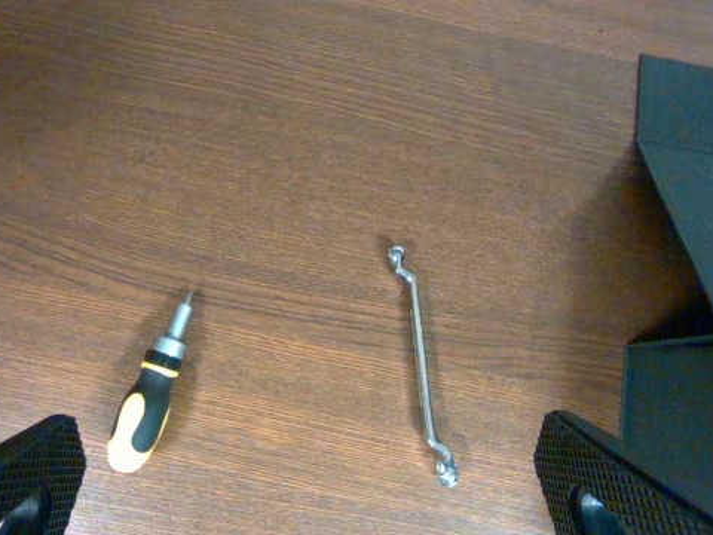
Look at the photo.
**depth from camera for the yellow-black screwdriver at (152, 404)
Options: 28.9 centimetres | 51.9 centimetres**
28.9 centimetres

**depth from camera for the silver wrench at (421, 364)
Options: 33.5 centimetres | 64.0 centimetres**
33.5 centimetres

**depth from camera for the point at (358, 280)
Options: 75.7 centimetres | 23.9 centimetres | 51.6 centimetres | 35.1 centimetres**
35.1 centimetres

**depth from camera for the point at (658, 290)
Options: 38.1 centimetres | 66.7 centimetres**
38.1 centimetres

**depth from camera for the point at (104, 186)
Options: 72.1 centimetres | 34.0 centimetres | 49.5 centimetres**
34.0 centimetres

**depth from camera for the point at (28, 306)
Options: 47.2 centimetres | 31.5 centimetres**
31.5 centimetres

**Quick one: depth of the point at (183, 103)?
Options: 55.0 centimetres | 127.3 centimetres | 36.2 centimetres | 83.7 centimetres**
36.2 centimetres

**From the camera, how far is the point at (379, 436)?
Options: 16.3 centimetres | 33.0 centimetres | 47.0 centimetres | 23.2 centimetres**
33.0 centimetres

